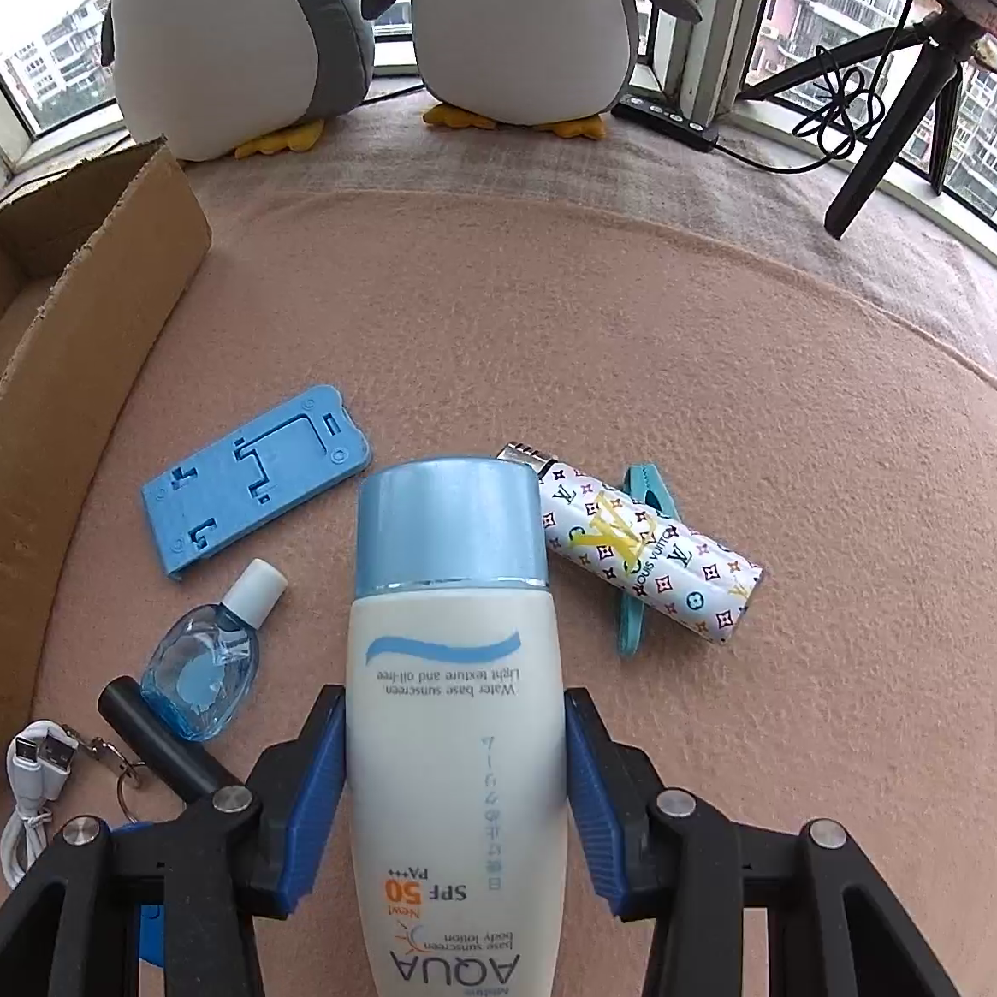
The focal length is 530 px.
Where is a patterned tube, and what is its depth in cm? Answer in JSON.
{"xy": [657, 552], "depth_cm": 12.7}
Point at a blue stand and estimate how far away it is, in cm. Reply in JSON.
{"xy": [253, 491], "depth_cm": 16.1}
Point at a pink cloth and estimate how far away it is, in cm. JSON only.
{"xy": [706, 382], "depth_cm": 16.9}
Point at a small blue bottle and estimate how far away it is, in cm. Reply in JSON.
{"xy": [212, 661], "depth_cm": 13.6}
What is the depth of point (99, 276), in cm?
13.6
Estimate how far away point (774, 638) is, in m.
0.14
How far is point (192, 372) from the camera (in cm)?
18.3
